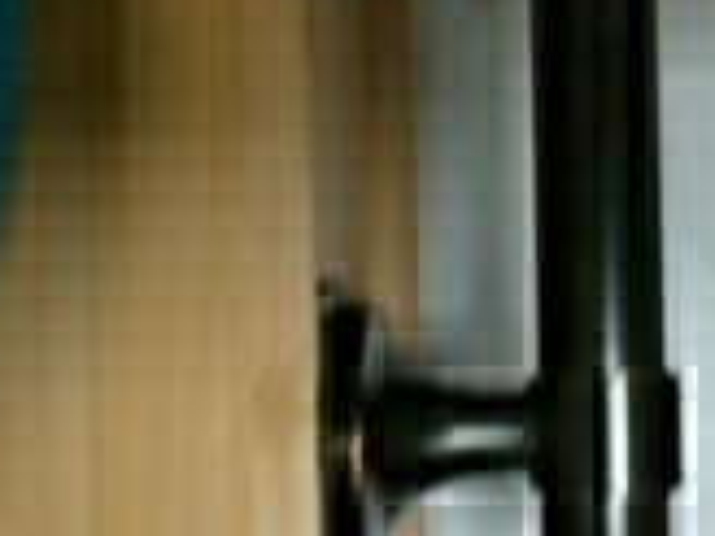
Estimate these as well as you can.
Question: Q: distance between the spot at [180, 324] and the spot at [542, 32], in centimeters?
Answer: 8.1 cm

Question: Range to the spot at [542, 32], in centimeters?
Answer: 22.1 cm

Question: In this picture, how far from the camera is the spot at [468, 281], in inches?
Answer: 12.0 in

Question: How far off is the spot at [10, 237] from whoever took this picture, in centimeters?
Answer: 18.7 cm

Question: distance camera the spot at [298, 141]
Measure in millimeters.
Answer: 182 mm

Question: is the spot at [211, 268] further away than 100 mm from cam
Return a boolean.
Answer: true

